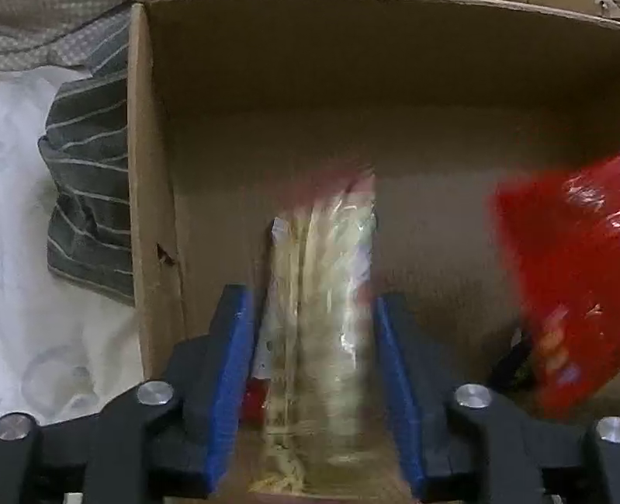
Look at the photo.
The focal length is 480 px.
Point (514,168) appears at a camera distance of 27.7 centimeters.
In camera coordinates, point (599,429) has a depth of 6.6 centimeters.
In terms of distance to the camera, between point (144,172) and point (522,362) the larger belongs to point (522,362).
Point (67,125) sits 23.8 centimeters from the camera.
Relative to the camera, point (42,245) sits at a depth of 26.0 centimeters.
